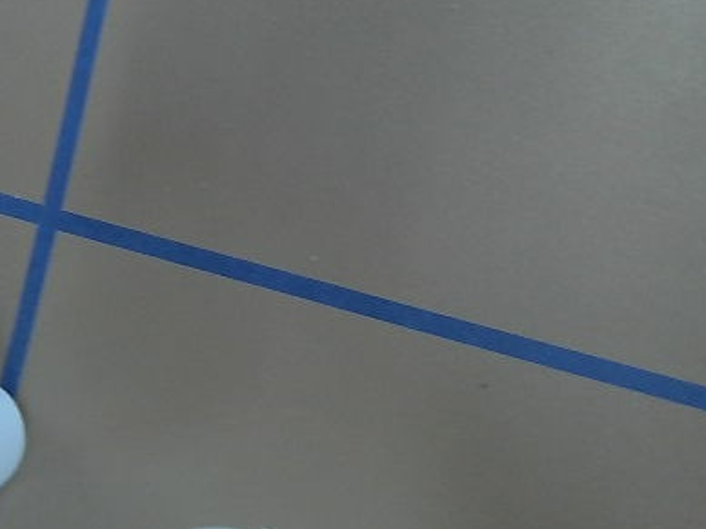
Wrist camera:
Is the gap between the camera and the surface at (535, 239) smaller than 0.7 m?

yes

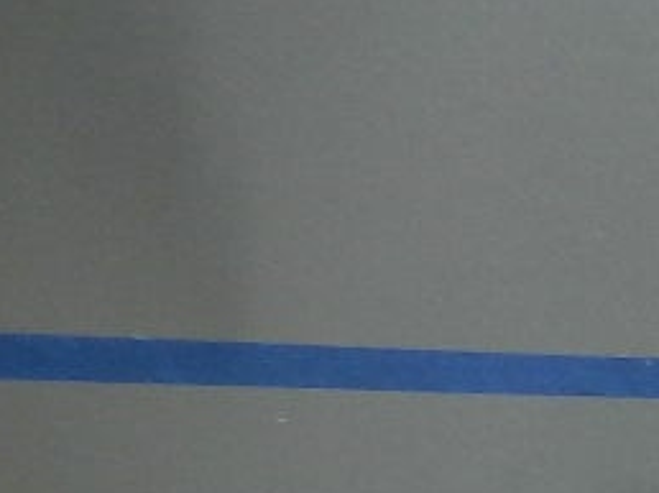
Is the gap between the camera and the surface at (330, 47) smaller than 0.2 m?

no

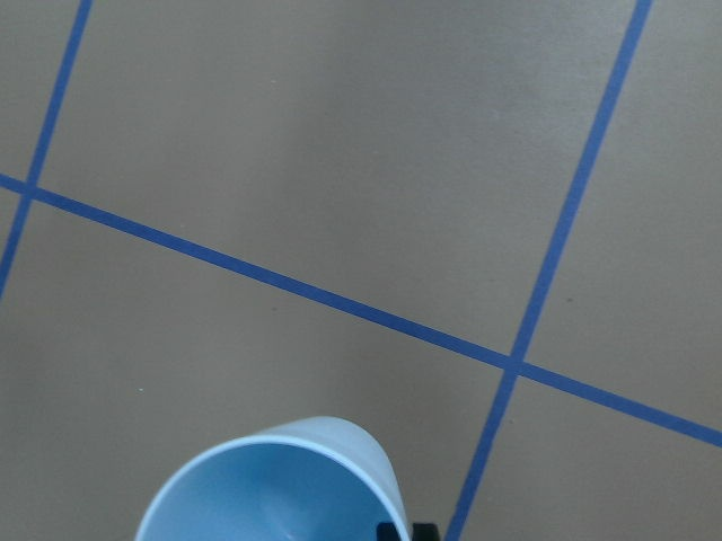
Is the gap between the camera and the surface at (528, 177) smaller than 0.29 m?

no

